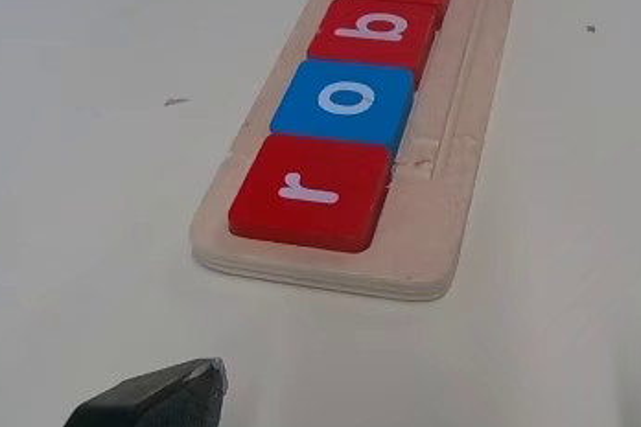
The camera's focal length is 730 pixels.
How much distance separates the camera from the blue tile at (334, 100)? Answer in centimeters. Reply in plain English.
Along the camera's viewing axis, the blue tile at (334, 100) is 19.5 centimeters out.
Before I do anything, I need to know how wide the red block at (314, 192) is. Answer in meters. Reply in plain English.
The physical width of the red block at (314, 192) comes out to 0.034 meters.
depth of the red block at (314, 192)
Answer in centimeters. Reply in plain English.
The estimated depth of the red block at (314, 192) from the camera is 17.6 centimeters.
